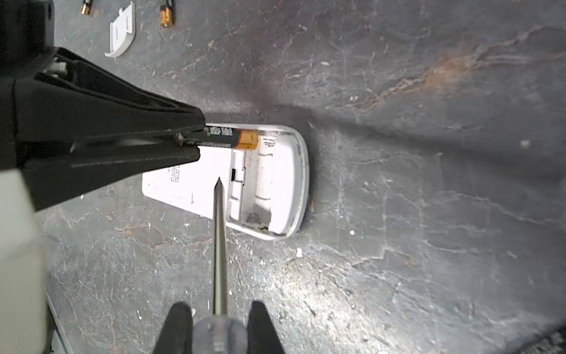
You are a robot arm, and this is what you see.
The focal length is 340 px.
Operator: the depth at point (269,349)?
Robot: 76 mm.
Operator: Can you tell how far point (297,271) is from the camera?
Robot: 190 mm.
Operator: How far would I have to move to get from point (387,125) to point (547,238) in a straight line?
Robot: 62 mm.
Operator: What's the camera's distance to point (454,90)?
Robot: 145 mm.
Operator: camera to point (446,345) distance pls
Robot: 150 mm.
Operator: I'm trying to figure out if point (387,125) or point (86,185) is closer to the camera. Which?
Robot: Point (86,185).
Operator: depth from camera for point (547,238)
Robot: 132 mm.
